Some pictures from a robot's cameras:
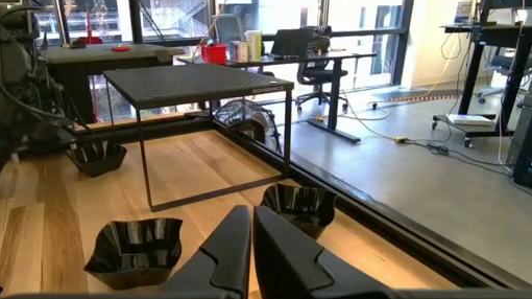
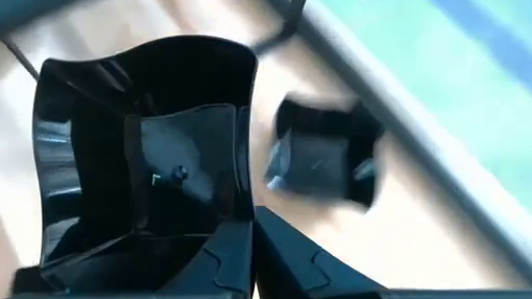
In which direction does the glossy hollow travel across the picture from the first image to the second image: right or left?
Right.
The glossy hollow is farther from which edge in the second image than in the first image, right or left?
Left.
